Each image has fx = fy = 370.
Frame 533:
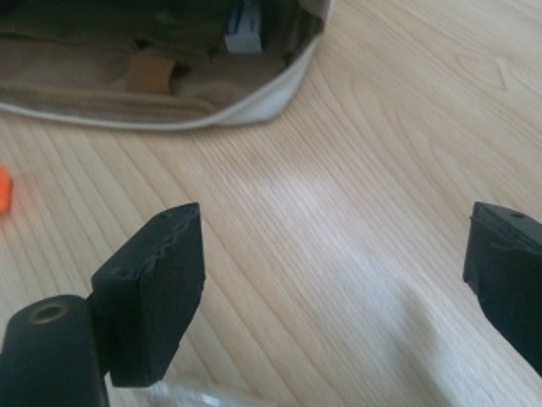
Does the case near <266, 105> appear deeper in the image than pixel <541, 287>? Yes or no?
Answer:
yes
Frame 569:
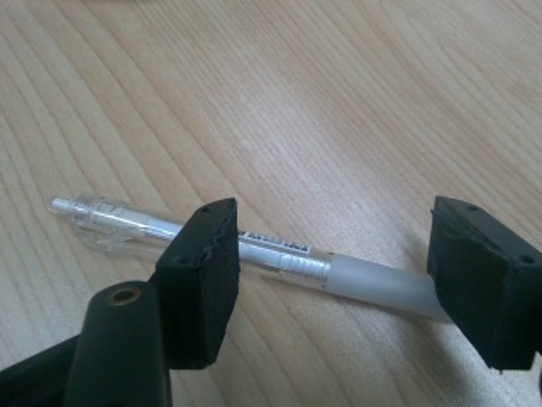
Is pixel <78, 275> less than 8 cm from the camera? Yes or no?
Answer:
no
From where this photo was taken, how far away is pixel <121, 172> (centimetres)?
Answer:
roughly 13.8 cm
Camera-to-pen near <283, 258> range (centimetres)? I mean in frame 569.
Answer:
roughly 10.8 cm
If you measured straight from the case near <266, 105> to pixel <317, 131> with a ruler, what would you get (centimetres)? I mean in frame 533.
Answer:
roughly 2.7 cm
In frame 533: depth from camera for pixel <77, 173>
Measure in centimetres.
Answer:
roughly 18.4 cm
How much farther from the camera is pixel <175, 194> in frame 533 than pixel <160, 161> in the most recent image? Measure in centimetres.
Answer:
3.2 cm
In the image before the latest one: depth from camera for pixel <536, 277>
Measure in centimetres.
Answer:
roughly 6.9 cm
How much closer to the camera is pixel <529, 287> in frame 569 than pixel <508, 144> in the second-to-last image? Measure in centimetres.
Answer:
9.5 cm
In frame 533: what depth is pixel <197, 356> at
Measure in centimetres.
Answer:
roughly 13.6 cm
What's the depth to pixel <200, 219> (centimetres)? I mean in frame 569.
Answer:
roughly 8.4 cm
